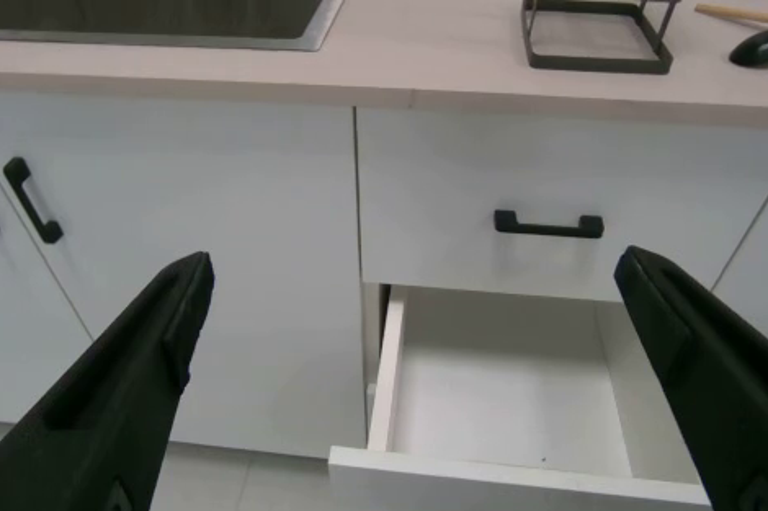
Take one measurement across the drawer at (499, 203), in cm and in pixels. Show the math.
Physical span ~ 37.6 cm
Edge pixels: (361, 196), (753, 218)
Span in pixels = sqrt((753 - 361)**2 + (218 - 196)**2) = 393 px
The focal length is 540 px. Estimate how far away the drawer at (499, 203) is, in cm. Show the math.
Distance = focal length * physical span / span in pixels = 540 * 37.6 / 393 = 51.7 cm
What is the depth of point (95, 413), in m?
0.08
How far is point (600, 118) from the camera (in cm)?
43.3
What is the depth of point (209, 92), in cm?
45.2
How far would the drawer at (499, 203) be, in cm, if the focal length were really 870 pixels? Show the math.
Distance = focal length * physical span / span in pixels = 870 * 37.6 / 393 = 83.2 cm
